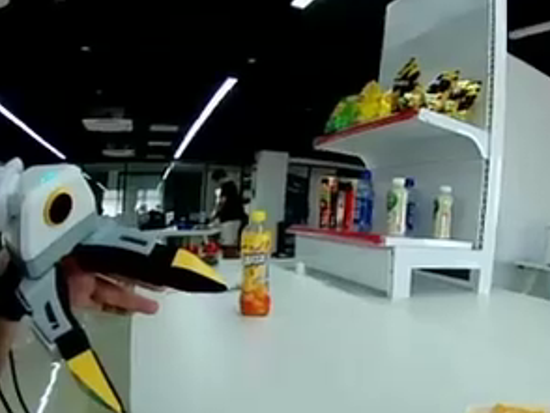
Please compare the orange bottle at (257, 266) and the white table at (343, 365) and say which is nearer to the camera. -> The white table.
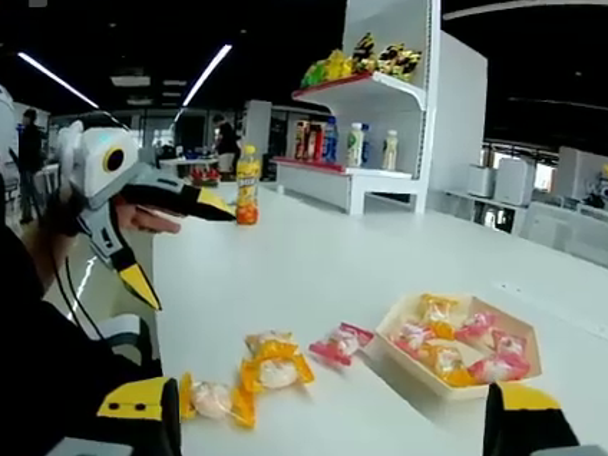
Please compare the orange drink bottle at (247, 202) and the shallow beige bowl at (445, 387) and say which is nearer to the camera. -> The shallow beige bowl.
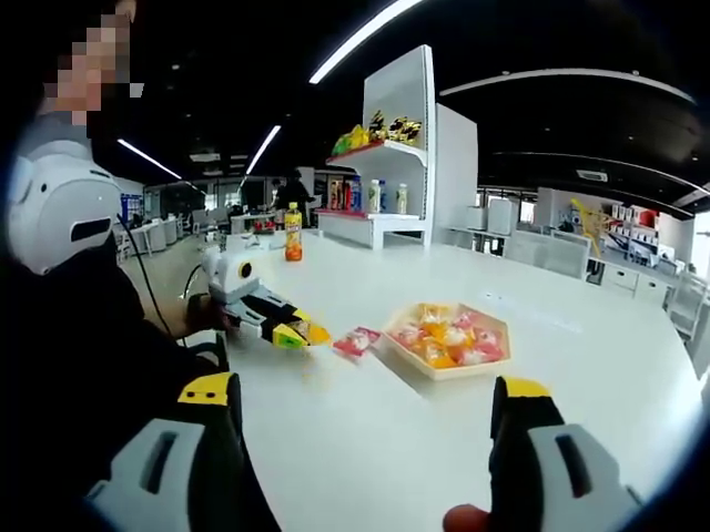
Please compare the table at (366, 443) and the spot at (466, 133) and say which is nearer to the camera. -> The table at (366, 443).
